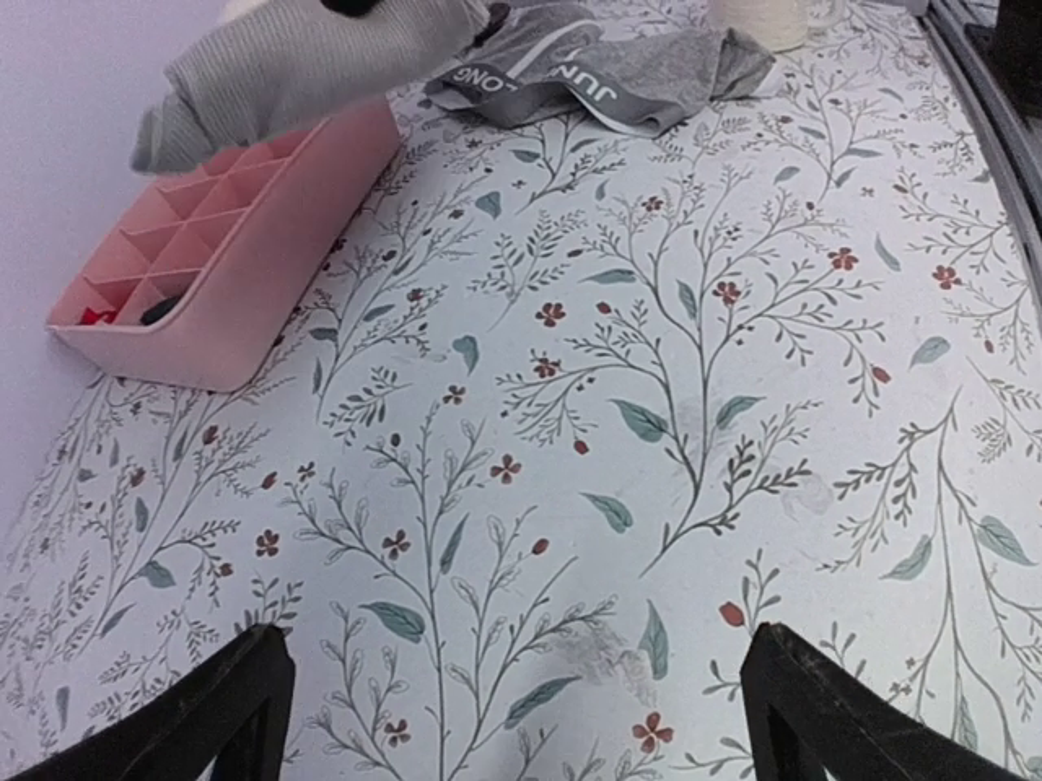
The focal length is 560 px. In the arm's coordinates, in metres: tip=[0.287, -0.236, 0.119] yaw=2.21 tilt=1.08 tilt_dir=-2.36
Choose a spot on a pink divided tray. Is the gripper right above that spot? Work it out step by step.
Pink divided tray: at (233, 235)
Where the gripper would land: (599, 693)
Offset right in the image ~ -0.187 m
Offset up in the image ~ 0.234 m
Image right, in the arm's axes = (cos(yaw), sin(yaw)) = (cos(2.21), sin(2.21)) = (-0.597, 0.803)
Image up, in the arm's axes = (-sin(yaw), cos(yaw)) = (-0.803, -0.597)
Move = offset right * image right + offset up * image up = -0.187 * (-0.597, 0.803) + 0.234 * (-0.803, -0.597) = (-0.076, -0.290) m
New position = tip + move = (0.287, -0.236) + (-0.076, -0.290) = (0.211, -0.526) m
Distance to move = sqrt((-0.076)**2 + (-0.290)**2) = 0.300 m
Lined up (within 0.02 m)? 0.300 >= 0.02, so no
